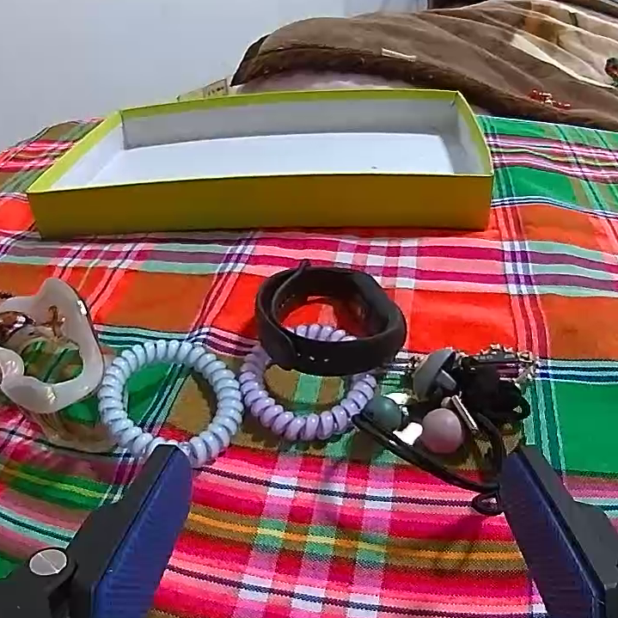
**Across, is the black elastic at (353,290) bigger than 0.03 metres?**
yep

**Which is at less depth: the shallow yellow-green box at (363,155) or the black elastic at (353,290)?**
black elastic

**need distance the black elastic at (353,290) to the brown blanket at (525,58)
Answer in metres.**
0.592

